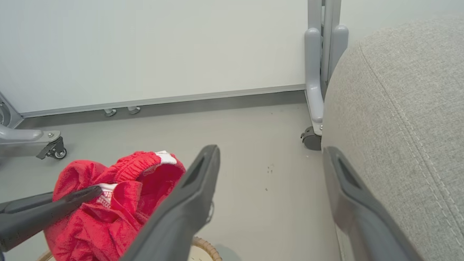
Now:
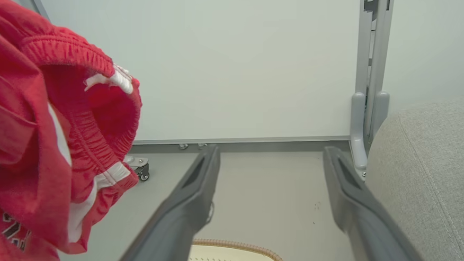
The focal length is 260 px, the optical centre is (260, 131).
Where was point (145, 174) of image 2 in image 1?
[60, 150]
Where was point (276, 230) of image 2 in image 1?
[221, 201]
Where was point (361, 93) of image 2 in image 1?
[315, 30]
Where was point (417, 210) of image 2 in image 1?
[390, 175]
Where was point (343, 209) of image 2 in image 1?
on the gripper
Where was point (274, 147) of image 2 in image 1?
[220, 105]
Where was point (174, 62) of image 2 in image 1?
out of view
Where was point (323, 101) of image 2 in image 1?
[270, 42]
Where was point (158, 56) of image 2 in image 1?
out of view
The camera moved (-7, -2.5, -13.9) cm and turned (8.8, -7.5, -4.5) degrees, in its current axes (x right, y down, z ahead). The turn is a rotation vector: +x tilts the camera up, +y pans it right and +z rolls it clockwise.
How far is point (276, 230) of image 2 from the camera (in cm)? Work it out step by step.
Same point in image 1: (221, 201)
Lens distortion: small
Corrected for the turn = (221, 201) rotated by (-8.8, 7.5, 4.5) degrees = (247, 243)
Shift in x = 247 - 276 = -29 px
Pixels from centre = 247 - 260 = -13 px
Depth = (focal length * move right - pixels from centre * move ahead) / shift = (260 * (-7) - (-13) * (-13.9)) / (-29) = (-1820 - 180.7) / (-29) = -2000.7 / (-29) = 69.0 cm
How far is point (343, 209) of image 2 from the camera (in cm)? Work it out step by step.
Same point in image 1: it moves with the camera, so can't triangulate
Depth ~ 8.3 cm
